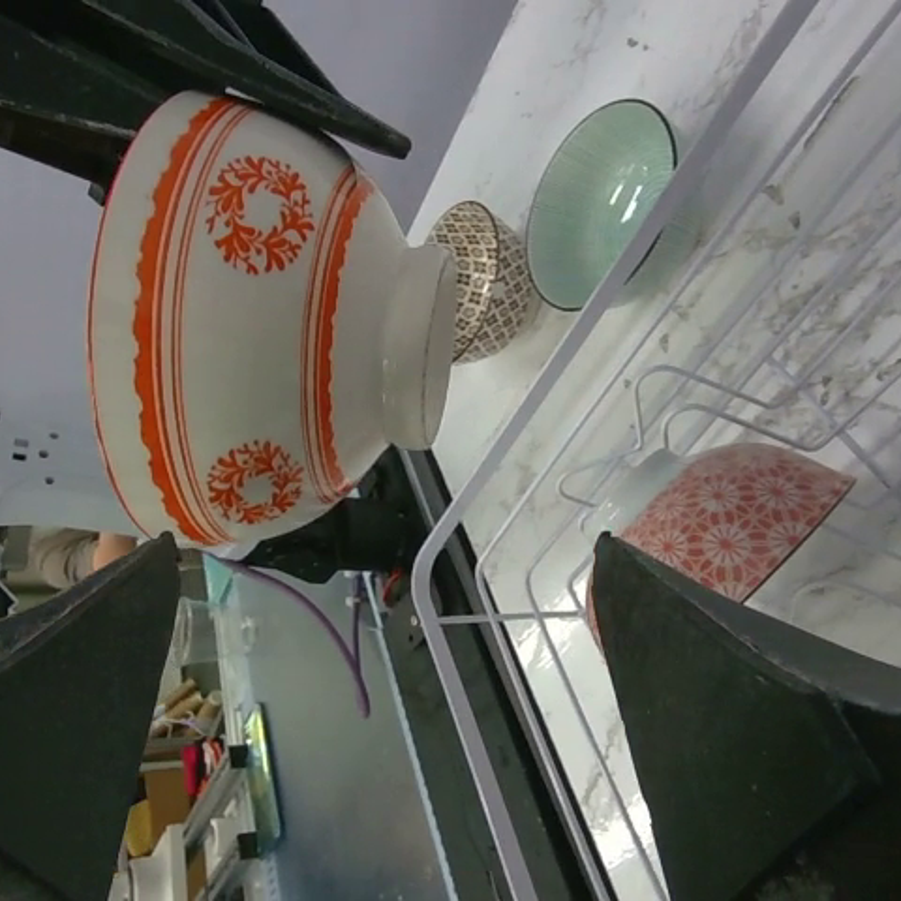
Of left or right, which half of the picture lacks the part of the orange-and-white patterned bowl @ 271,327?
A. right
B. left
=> A. right
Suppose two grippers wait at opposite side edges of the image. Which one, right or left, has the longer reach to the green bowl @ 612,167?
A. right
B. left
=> B. left
